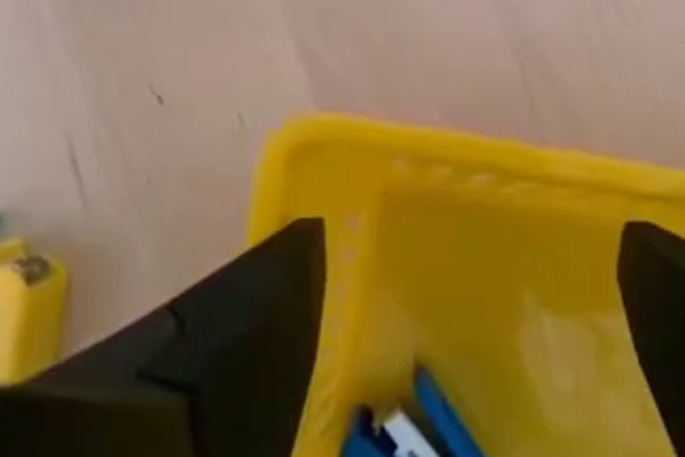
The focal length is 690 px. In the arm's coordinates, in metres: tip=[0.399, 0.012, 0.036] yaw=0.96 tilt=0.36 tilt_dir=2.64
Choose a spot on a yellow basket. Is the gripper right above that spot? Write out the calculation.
Yellow basket: pixel (472, 221)
Spot straight below the gripper: (472, 221)
Gap right in the picture ~ -0.001 m
Gap up in the picture ~ 0.001 m
Picture right, in the arm's axes = (cos(yaw), sin(yaw)) = (cos(0.96), sin(0.96)) = (0.574, 0.819)
Picture up, in the arm's axes = (-sin(yaw), cos(yaw)) = (-0.819, 0.574)
Move = gap right * picture right + gap up * picture up = -0.001 * (0.574, 0.819) + 0.001 * (-0.819, 0.574) = (-0.001, 0.000) m
New position = tip + move = (0.399, 0.012) + (-0.001, 0.000) = (0.398, 0.012) m
Distance to move = sqrt((-0.001)**2 + 0.000**2) = 0.001 m
Lined up (within 0.02 m)? 0.001 < 0.02, so yes
